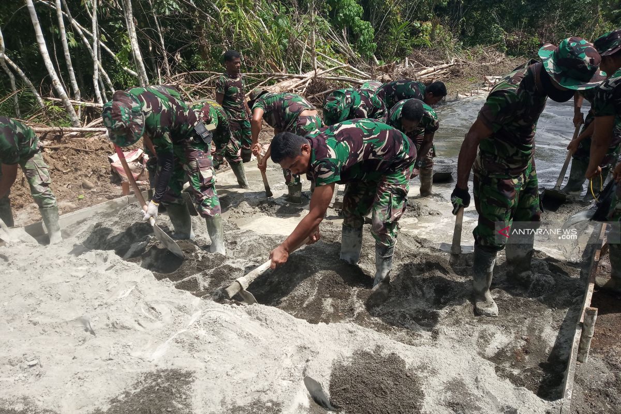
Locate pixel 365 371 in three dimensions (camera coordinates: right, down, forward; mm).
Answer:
(287, 864, 2152)

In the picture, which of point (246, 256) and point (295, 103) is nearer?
point (246, 256)

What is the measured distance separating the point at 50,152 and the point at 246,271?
425 cm

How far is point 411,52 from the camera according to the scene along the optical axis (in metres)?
14.3

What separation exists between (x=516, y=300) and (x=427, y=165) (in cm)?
233

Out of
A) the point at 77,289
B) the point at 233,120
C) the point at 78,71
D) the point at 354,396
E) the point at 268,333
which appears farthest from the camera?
the point at 78,71

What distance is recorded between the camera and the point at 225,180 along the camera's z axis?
6008 mm

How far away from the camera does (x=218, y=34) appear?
9289 mm

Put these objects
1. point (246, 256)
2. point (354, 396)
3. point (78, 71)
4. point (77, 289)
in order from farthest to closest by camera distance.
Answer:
point (78, 71)
point (246, 256)
point (77, 289)
point (354, 396)

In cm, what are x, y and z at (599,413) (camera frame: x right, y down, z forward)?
(139, 100, 198)

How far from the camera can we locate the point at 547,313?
2.68 m

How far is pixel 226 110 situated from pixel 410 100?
2556mm

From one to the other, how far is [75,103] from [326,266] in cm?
577

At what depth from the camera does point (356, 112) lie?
4266 millimetres

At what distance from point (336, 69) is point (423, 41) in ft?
18.1

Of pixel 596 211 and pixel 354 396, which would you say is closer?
pixel 354 396

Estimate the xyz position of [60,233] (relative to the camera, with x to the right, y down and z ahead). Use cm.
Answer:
(-257, 27, 421)

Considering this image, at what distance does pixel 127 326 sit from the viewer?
8.21 ft

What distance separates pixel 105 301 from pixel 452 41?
16.5m

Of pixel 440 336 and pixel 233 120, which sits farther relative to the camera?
pixel 233 120

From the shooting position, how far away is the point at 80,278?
124 inches

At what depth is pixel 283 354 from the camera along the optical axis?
7.35 feet

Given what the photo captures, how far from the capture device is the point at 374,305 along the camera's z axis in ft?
9.52
